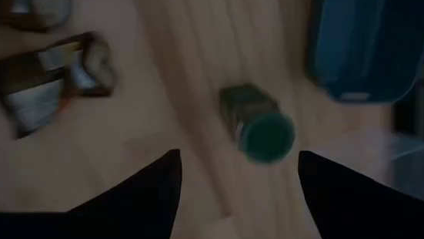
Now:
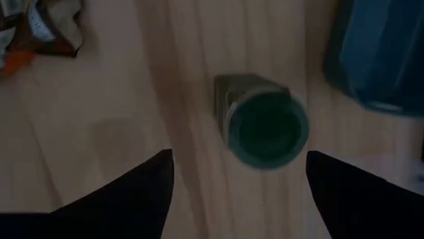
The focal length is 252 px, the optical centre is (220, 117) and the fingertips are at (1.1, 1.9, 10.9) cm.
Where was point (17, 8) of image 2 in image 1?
[58, 64]
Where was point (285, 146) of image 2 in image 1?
[281, 147]
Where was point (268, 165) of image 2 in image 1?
[271, 162]
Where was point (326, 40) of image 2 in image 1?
[303, 44]
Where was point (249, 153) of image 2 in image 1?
[256, 155]
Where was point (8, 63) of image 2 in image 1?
[61, 107]
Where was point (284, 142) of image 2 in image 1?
[280, 144]
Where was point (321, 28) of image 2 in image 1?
[297, 29]
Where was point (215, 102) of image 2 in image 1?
[220, 109]
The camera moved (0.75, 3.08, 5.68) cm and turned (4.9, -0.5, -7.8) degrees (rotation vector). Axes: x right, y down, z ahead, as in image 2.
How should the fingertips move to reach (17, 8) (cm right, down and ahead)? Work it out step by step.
In image 1: (58, 64)
Lens distortion: small
Corrected for the turn = (58, 64) rotated by (-4.9, 0.5, 7.8) degrees = (71, 66)
Parallax in y = 66 − 8 = 58 px
Pixels from centre = 66 − 117 = -51 px
Depth = (focal length × move down − pixels from centre × move ahead) ÷ parallax = (252 × 3.08 − (-51) × 5.68) ÷ 58 = (776.16 − (-289.68)) ÷ 58 = 1065.84 ÷ 58 = 18.4 cm
Right of the camera ≈ -15.1 cm
Down from the camera ≈ -8.0 cm
Offset = (right, down, depth) − fingertips = (-15.1, -8.0, 18.4) − (1.1, 1.9, 10.9) = (-16.2, -9.9, 7.5) cm
Between the fingers? no
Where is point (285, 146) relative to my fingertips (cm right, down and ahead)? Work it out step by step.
In image 1: (281, 147)
Lens distortion: small
Corrected for the turn = (281, 147) rotated by (-4.9, 0.5, 7.8) degrees = (278, 178)
Parallax in y = 178 − 146 = 32 px
Pixels from centre = 178 − 117 = 61 px
Depth = (focal length × move down − pixels from centre × move ahead) ÷ parallax = (252 × 3.08 − 61 × 5.68) ÷ 32 = (776.16 − 346.48) ÷ 32 = 429.68 ÷ 32 = 13.4 cm
Right of the camera = (x − centre x) × depth ÷ focal length = (285 − 220) × 13.4 ÷ 252 = 3.5 cm
Down from the camera = (y − centre y) × depth ÷ focal length = (146 − 117) × 13.4 ÷ 252 = 1.5 cm
Offset = (right, down, depth) − fingertips = (3.5, 1.5, 13.4) − (1.1, 1.9, 10.9) = (2.4, -0.4, 2.5) cm
Between the fingers? no
